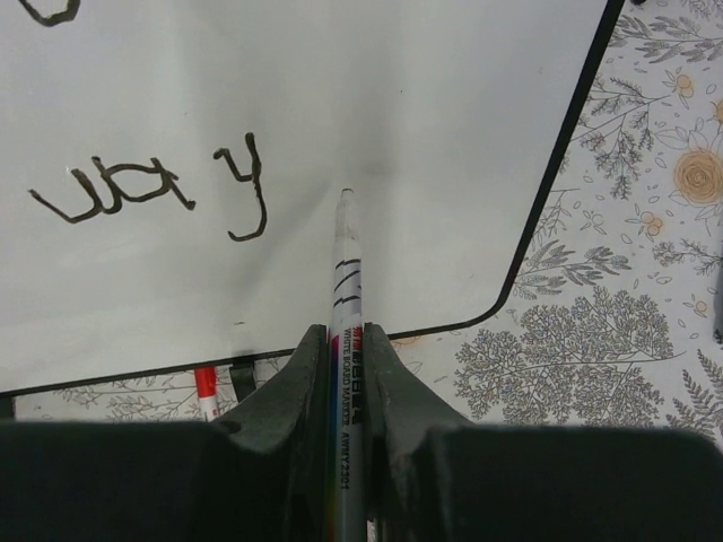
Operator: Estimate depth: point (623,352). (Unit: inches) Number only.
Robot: 13.2
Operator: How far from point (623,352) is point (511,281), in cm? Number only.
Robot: 12.9
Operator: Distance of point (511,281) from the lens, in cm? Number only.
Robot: 26.7
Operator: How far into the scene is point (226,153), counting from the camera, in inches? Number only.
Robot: 6.2
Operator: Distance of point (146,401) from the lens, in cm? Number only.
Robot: 30.2
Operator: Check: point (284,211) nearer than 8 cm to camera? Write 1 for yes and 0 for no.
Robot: 0
